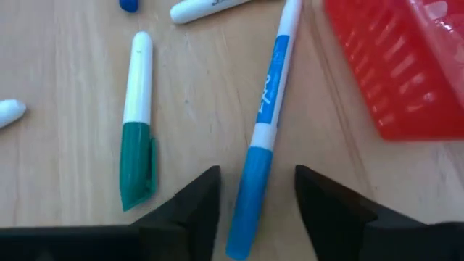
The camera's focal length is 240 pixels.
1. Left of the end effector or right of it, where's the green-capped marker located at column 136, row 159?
Left
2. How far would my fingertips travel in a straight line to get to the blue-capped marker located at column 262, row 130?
Approx. 20mm
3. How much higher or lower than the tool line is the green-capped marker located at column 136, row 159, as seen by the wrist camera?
7mm up
